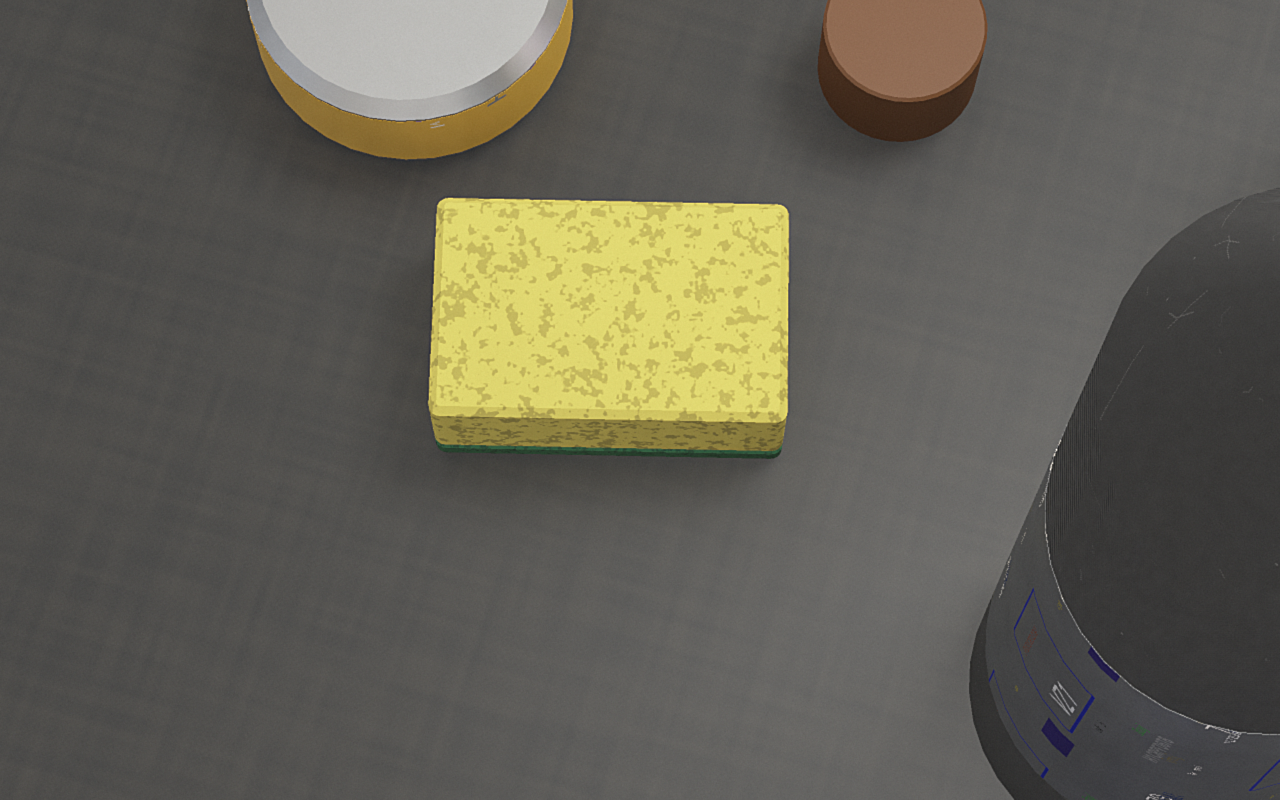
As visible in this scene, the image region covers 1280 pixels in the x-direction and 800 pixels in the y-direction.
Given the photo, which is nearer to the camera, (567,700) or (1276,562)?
(1276,562)

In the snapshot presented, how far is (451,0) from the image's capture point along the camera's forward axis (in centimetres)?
81.3

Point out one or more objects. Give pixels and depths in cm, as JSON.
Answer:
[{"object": "sponge", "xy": [610, 328], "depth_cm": 78.7}]

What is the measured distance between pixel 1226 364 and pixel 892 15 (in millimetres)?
296

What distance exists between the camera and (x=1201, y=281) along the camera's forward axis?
1.830 ft

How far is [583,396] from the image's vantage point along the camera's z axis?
782 millimetres

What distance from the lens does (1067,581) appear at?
0.63 m

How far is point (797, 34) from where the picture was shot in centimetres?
84.9

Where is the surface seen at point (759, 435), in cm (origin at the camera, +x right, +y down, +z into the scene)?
(3.0, 0.9, 79.2)

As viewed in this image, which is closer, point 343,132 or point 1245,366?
point 1245,366

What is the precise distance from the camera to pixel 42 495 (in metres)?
0.81

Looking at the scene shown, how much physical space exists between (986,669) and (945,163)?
5.93 inches

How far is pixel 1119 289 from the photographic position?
0.83 metres

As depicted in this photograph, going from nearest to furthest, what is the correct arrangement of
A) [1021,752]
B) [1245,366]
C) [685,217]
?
[1245,366], [1021,752], [685,217]

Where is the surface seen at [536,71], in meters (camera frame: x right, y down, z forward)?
(-0.027, -0.085, 0.819)

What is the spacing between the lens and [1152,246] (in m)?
0.83

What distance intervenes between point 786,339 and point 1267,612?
248mm

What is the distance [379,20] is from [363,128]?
1.11 inches
